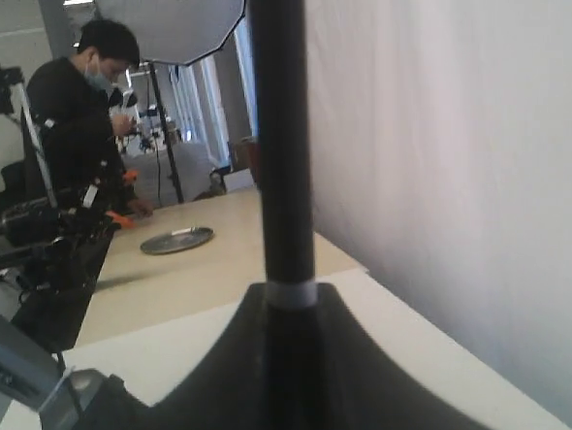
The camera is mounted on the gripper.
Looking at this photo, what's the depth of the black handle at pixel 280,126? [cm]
8.7 cm
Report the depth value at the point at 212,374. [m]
0.080 m
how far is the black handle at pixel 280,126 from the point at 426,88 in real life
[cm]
86.9 cm
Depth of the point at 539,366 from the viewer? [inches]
29.1 in
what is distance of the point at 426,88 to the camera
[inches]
34.9 in
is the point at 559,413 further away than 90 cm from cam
no
